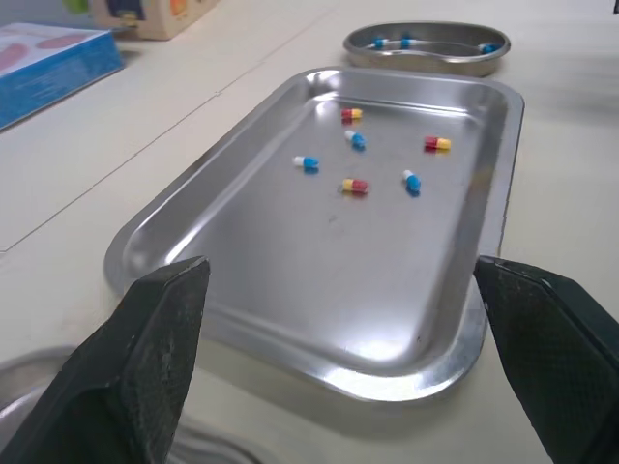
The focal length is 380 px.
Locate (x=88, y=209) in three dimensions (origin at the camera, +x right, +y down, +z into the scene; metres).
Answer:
(-0.170, -0.016, 0.282)

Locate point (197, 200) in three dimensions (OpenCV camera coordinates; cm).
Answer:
(-8.2, -2.1, 26.8)

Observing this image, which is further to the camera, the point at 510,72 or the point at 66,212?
the point at 510,72

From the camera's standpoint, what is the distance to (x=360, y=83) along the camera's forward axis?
1.251 feet

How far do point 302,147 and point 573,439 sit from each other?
285 millimetres

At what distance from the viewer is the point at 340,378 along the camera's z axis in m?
0.149

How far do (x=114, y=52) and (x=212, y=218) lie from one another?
38.1cm

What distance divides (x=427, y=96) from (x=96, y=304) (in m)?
0.320

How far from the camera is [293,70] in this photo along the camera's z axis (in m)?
0.443

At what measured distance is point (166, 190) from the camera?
25.2cm

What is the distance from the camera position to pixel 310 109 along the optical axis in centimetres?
37.1

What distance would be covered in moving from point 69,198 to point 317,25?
1.411 feet

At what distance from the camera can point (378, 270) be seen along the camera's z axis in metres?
0.220

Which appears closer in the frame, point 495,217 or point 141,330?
point 141,330

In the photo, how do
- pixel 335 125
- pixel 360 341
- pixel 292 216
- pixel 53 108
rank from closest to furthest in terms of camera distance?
pixel 360 341, pixel 292 216, pixel 335 125, pixel 53 108

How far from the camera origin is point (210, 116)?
0.376 meters

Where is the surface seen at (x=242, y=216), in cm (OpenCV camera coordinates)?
(-5.0, -1.0, 26.2)

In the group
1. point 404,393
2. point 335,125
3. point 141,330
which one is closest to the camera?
point 141,330

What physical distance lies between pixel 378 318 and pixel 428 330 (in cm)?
2.5

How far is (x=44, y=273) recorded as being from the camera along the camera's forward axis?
0.235m

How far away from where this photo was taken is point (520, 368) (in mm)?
80

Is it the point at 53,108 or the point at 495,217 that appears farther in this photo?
the point at 53,108
